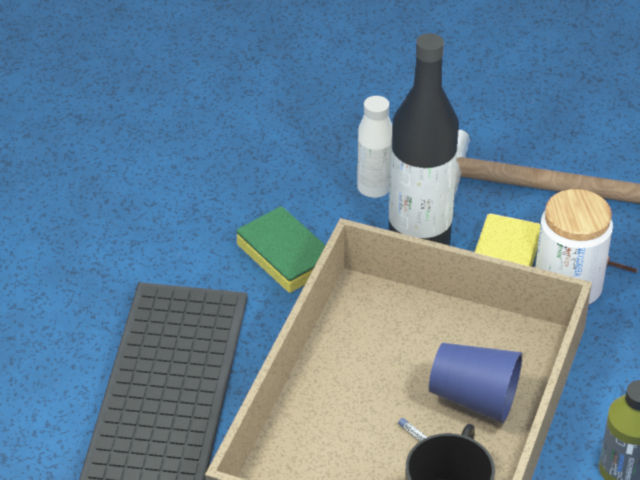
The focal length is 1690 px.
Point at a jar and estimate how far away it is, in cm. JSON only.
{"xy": [576, 237], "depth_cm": 188.5}
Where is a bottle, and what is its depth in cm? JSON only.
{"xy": [374, 148], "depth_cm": 204.8}
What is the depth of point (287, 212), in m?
2.047
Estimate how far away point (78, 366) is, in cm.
190.3
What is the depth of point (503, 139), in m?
2.182
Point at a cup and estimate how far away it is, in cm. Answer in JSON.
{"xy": [477, 378], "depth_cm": 179.7}
